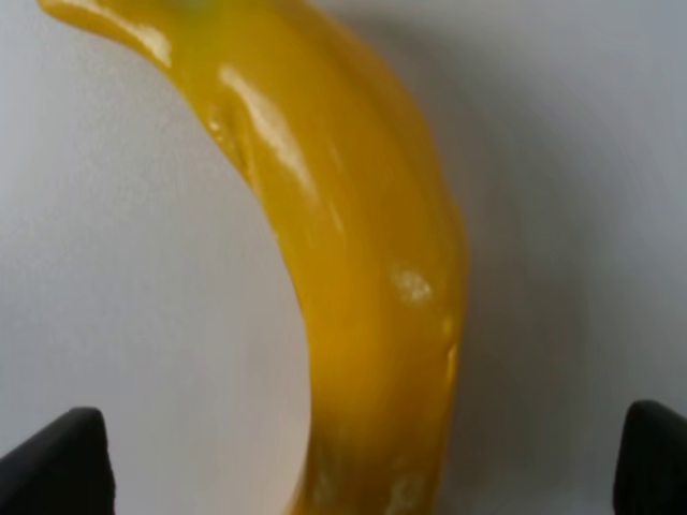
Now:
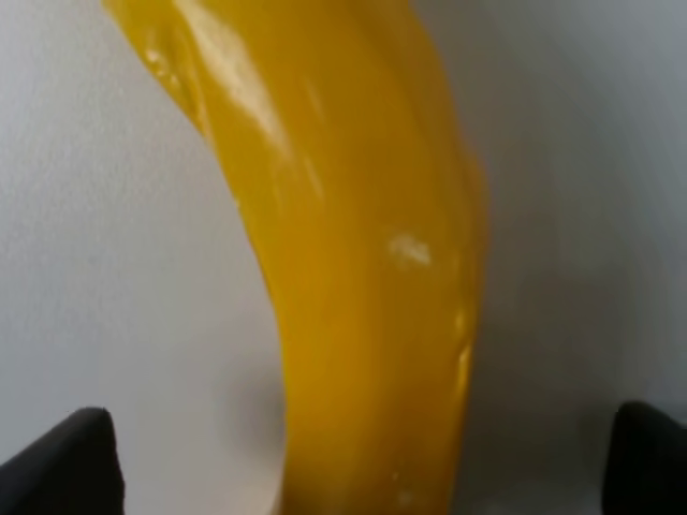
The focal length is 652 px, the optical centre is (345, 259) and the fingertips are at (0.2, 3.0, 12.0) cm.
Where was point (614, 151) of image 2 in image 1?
[566, 192]
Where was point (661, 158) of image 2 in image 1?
[603, 197]
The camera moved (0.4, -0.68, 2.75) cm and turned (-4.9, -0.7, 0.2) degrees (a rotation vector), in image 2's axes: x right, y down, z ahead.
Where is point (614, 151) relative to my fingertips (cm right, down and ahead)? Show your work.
Same point in image 1: (566, 192)
Lens distortion: small
Without the rotation = (566, 192) rotated by (4.9, 0.7, -0.2) degrees = (577, 134)
Shift in x = 577 − 614 = -37 px
Pixels from centre = 577 − 345 = 232 px
Depth = (focal length × move right − pixels from centre × move ahead) / shift = (652 × 0.4 − 232 × 2.75) / (-37) = (260.8 − 638) / (-37) = -377.2 / (-37) = 10.2 cm
Right of the camera = (x − centre x) × depth / focal length = (614 − 345) × 10.2 / 652 = 4.2 cm
Down from the camera = (y − centre y) × depth / focal length = (151 − 259) × 10.2 / 652 = -1.7 cm
Offset = (right, down, depth) − fingertips = (4.2, -1.7, 10.2) − (0.2, 3.0, 12.0) = (4.0, -4.7, -1.8) cm
Between the fingers? no
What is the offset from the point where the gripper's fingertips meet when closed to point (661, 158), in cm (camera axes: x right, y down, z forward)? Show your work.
Same point in image 1: (603, 197)
Lens distortion: small
Without the rotation = (603, 197) rotated by (4.9, 0.7, -0.2) degrees = (615, 139)
Shift in x = 615 − 661 = -46 px
Pixels from centre = 615 − 345 = 270 px
Depth = (focal length × move right − pixels from centre × move ahead) / shift = (652 × 0.4 − 270 × 2.75) / (-46) = (260.8 − 742.5) / (-46) = -481.7 / (-46) = 10.5 cm
Right of the camera = (x − centre x) × depth / focal length = (661 − 345) × 10.5 / 652 = 5.1 cm
Down from the camera = (y − centre y) × depth / focal length = (158 − 259) × 10.5 / 652 = -1.6 cm
Offset = (right, down, depth) − fingertips = (5.1, -1.6, 10.5) − (0.2, 3.0, 12.0) = (4.9, -4.6, -1.5) cm
Between the fingers? no
